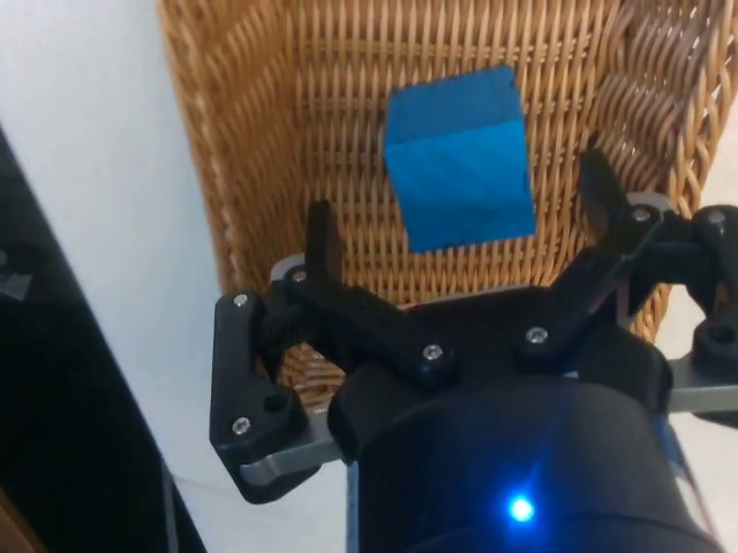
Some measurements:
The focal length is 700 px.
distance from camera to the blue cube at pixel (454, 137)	0.243m.
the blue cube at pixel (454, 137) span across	0.048m.
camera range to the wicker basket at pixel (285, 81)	0.287m.
